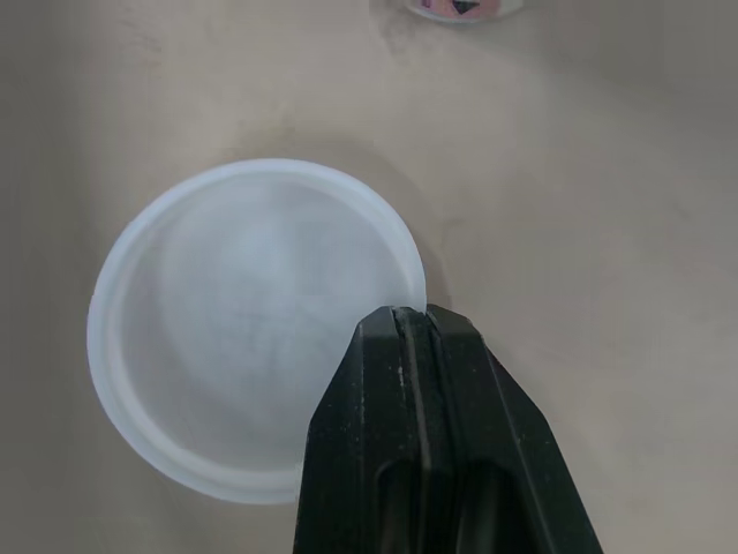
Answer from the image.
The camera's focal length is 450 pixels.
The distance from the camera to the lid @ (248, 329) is 10.7 cm.
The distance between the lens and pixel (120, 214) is 11.6 cm.
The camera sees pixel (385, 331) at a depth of 7.7 cm.
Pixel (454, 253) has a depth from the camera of 11.9 cm.
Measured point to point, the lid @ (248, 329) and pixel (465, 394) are 6.1 cm apart.
